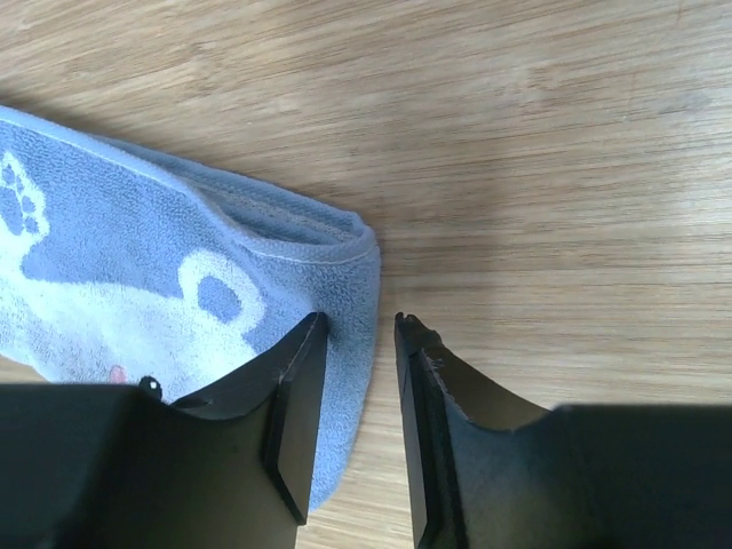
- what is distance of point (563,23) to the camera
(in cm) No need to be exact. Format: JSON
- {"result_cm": 11}
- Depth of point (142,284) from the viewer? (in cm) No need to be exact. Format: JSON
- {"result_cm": 18}
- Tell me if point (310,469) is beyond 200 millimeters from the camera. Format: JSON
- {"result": false}
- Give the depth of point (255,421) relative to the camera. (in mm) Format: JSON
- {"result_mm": 61}
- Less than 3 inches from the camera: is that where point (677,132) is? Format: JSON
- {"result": false}
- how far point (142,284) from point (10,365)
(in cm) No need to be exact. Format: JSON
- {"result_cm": 18}
